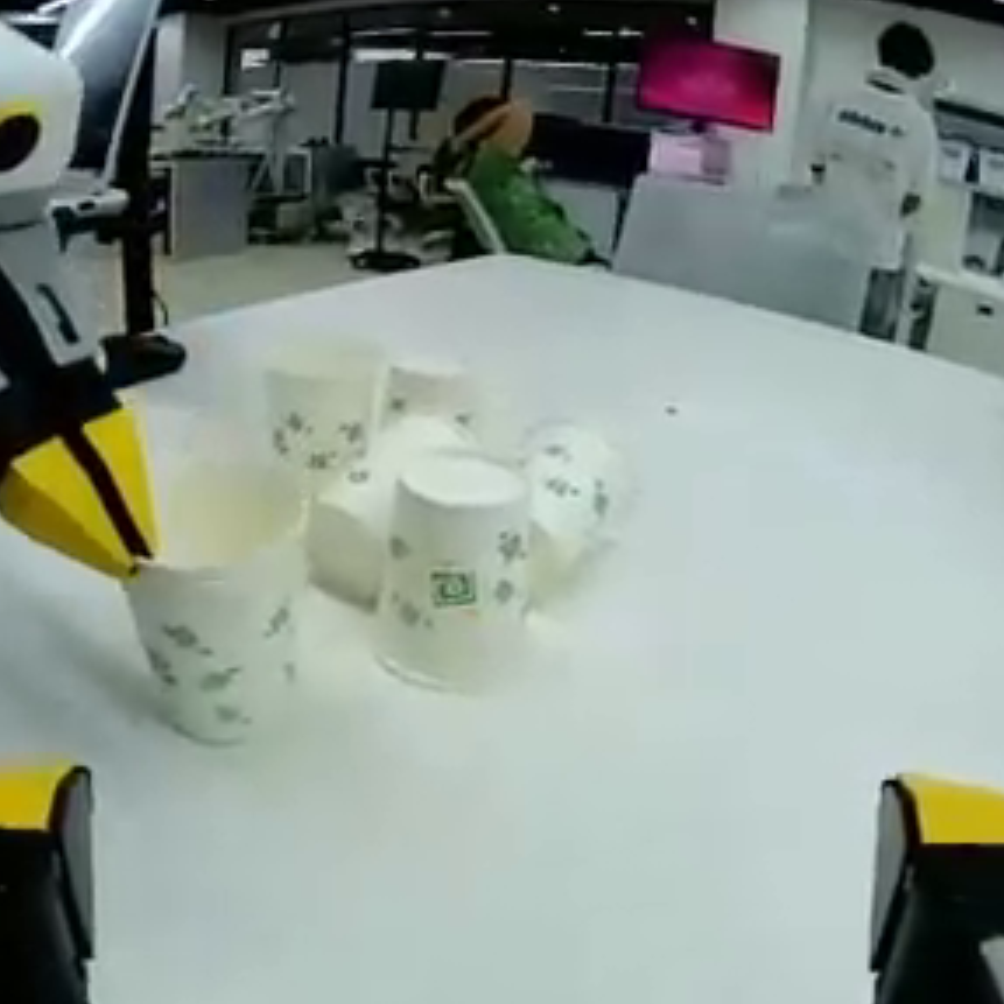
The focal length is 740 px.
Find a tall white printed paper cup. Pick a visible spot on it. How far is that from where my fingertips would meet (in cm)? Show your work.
Where the fingertips would meet: pixel (539, 728), depth ≈ 12.8 cm
Tall white printed paper cup: pixel (348, 533), depth ≈ 33.7 cm
Forward = object depth - fingertip depth = 33.7 - 12.8 = 20.9 cm
Right of the fingertips ≈ -7.1 cm
Down from the fingertips ≈ -0.6 cm
Distance = sqrt(forward^2 + right^2 + down^2) = sqrt(20.9^2 + (-7.1)^2 + (-0.6)^2) = 22.1 cm
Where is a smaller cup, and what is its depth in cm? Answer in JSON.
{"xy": [582, 474], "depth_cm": 37.1}
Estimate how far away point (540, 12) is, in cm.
473.9
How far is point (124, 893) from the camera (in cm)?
18.2
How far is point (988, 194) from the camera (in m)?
3.691
